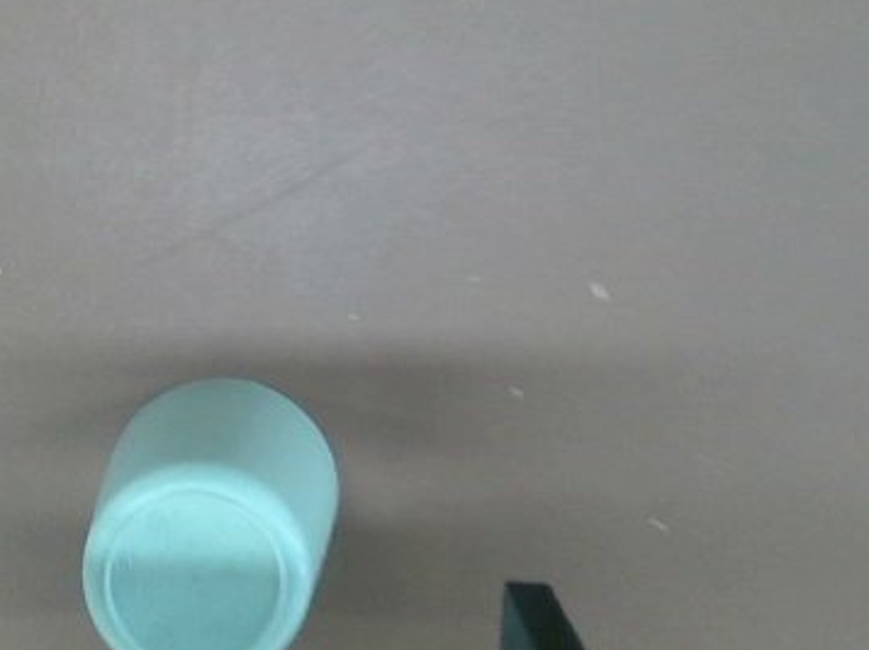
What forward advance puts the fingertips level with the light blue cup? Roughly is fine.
Roughly 6 centimetres.
